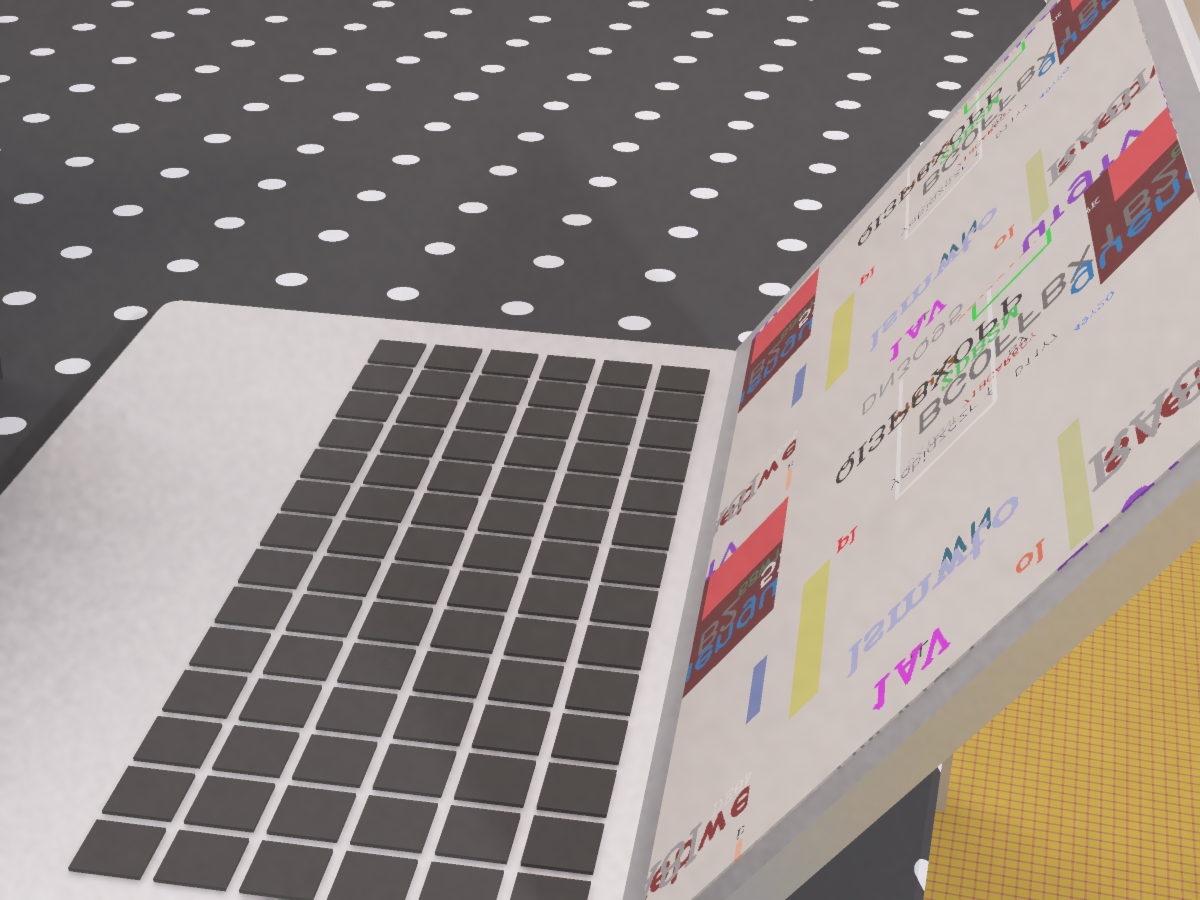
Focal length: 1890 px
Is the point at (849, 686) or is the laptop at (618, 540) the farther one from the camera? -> the laptop at (618, 540)
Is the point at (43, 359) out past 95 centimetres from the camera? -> no
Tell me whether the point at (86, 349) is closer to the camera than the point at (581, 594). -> no
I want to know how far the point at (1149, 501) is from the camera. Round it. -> approx. 31 centimetres
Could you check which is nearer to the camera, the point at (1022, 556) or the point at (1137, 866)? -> the point at (1022, 556)
